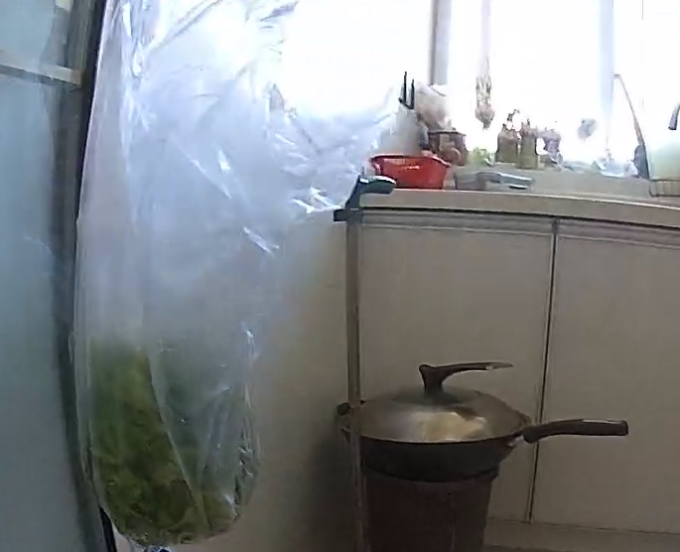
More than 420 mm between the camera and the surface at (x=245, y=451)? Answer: No
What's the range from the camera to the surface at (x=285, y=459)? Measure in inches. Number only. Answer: 38.3
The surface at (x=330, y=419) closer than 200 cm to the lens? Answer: Yes
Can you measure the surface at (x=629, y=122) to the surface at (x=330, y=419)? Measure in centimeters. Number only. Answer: 121.7
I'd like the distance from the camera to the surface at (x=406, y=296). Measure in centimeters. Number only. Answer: 124.0
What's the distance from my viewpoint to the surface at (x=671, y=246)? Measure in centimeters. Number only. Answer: 106.1
